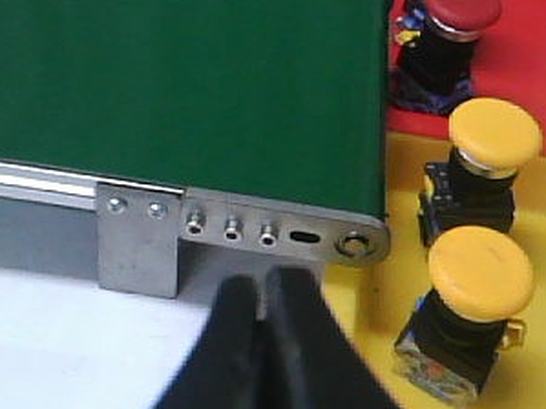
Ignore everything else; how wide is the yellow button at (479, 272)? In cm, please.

4

